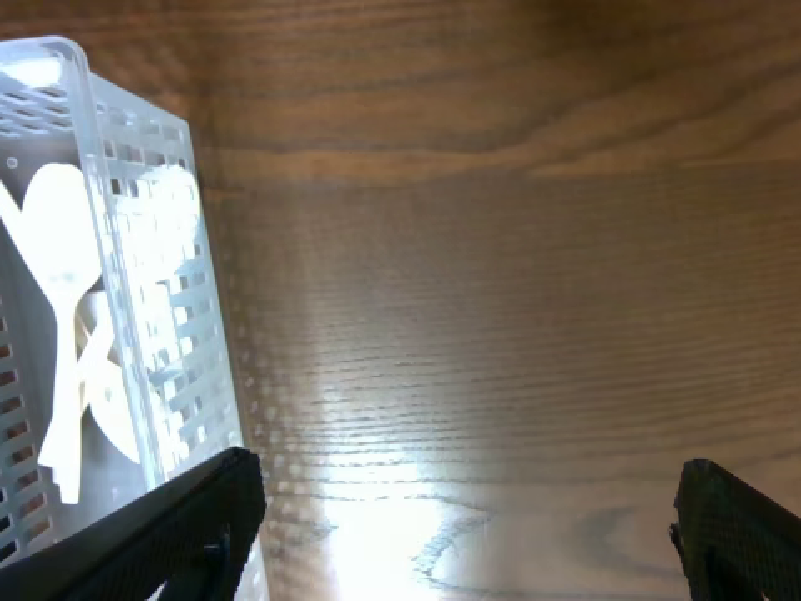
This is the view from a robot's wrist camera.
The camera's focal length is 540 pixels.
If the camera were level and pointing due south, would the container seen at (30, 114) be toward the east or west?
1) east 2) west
1
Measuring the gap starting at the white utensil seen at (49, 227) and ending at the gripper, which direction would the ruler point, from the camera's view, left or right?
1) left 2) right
2
